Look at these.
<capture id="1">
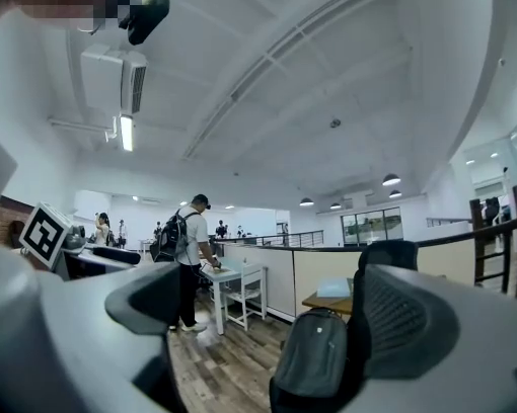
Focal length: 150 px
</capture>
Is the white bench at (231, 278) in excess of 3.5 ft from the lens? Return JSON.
{"answer": true}
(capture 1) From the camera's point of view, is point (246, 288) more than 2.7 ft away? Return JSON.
{"answer": true}
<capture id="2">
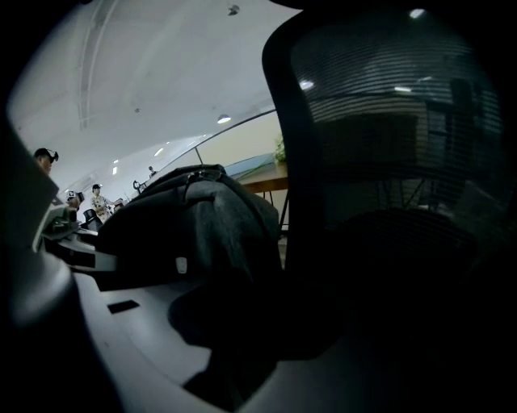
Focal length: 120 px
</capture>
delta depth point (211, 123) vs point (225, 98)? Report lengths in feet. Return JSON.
{"answer_ft": 2.1}
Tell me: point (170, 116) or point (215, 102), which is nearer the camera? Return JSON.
{"answer": "point (170, 116)"}
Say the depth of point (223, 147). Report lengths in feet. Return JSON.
{"answer_ft": 3.0}
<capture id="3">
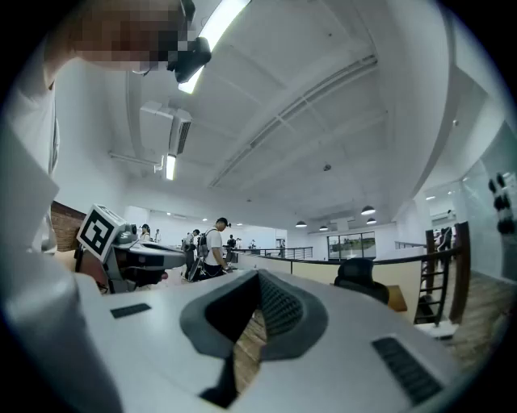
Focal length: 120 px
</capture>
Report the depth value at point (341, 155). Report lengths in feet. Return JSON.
{"answer_ft": 9.4}
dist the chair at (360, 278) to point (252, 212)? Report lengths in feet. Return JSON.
{"answer_ft": 16.5}
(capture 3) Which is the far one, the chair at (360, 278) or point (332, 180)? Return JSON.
{"answer": "point (332, 180)"}
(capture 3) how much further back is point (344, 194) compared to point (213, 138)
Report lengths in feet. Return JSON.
{"answer_ft": 7.7}
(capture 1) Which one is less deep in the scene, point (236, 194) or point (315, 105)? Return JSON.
{"answer": "point (315, 105)"}
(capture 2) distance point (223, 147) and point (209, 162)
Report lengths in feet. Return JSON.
{"answer_ft": 0.7}
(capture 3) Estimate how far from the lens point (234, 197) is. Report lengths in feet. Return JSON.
{"answer_ft": 17.2}
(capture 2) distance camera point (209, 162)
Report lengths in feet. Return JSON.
{"answer_ft": 3.4}
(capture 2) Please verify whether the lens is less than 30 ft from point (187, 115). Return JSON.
{"answer": true}
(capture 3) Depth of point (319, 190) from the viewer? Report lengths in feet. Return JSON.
{"answer_ft": 15.8}
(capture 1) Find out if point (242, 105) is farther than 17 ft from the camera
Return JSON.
{"answer": false}
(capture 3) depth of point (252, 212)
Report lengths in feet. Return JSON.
{"answer_ft": 18.1}
